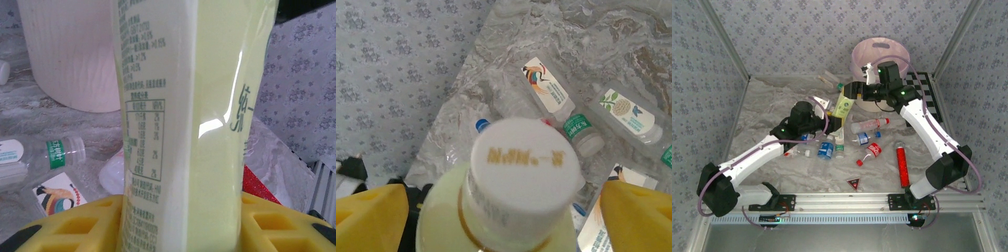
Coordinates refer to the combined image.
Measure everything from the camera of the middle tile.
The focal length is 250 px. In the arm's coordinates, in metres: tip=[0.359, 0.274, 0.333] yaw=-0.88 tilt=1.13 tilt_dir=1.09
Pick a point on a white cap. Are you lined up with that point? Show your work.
White cap: at (526, 161)
Spot straight below the gripper: (666, 228)
Offset right in the picture ≈ 0.027 m (as if seen from straight overhead; perspective puts the point's pixel left of the landing spot)
Offset up in the picture ≈ 0.003 m
Picture right, in the arm's axes = (cos(yaw), sin(yaw)) = (cos(-0.88), sin(-0.88)) = (0.637, -0.771)
Picture up, in the arm's axes = (-sin(yaw), cos(yaw)) = (0.771, 0.637)
Move = offset right × picture right + offset up × picture up = 0.027 × (0.637, -0.771) + 0.003 × (0.771, 0.637) = (0.020, -0.019) m
New position = tip + move = (0.359, 0.274) + (0.020, -0.019) = (0.379, 0.255) m
Length of the move = √(0.020² + (-0.019)²) = 0.028 m
Lined up (within 0.02 m)? 0.028 ≥ 0.02, so no
